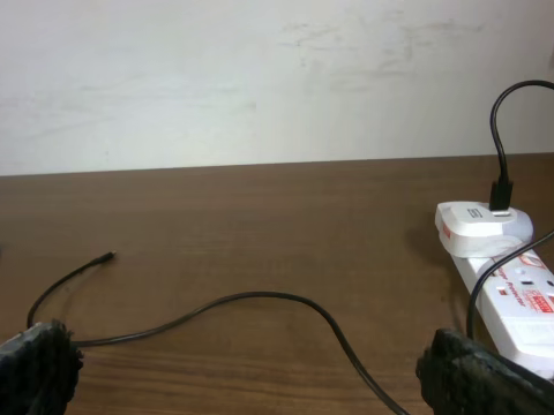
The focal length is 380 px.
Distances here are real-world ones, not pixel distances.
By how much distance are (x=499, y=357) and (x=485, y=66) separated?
1.921ft

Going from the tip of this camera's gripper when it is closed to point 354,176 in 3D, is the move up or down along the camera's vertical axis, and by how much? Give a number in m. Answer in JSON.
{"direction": "up", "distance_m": 0.080}

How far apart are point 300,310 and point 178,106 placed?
1.346 ft

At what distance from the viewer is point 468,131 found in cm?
59.6

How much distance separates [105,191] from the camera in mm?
584

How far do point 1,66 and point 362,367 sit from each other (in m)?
0.694

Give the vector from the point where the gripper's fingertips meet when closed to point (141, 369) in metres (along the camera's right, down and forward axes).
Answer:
(-0.101, 0.094, 0.195)

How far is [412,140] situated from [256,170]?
0.252 metres

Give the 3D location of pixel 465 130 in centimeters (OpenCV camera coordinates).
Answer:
(29.0, -11.9, 59.5)

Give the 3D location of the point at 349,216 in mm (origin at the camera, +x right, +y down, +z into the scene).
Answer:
(89, 11, 474)

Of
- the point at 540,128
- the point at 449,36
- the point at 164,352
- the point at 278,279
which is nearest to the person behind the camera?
the point at 164,352

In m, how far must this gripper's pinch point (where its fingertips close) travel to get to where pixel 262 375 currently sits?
0.209

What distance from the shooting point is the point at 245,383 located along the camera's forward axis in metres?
0.276

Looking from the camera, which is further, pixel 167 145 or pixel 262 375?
pixel 167 145

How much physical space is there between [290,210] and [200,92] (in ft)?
0.820

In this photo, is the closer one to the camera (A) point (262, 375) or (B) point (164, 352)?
(A) point (262, 375)

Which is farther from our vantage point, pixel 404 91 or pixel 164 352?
pixel 404 91

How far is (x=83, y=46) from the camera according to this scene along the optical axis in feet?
1.845

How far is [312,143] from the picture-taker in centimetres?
61.9

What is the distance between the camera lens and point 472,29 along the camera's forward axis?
529 mm

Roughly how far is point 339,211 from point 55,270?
34.7 cm

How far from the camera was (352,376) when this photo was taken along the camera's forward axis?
278 mm

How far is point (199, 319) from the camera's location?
0.334 meters

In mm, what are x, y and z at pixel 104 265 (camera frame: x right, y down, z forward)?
(-196, 66, 413)

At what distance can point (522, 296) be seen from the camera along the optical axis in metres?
0.300

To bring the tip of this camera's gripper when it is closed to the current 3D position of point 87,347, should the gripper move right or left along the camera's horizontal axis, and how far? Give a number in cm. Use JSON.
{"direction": "left", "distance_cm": 15.7}

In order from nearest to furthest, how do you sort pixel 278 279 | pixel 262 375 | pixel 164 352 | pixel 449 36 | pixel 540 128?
pixel 262 375 → pixel 164 352 → pixel 278 279 → pixel 449 36 → pixel 540 128
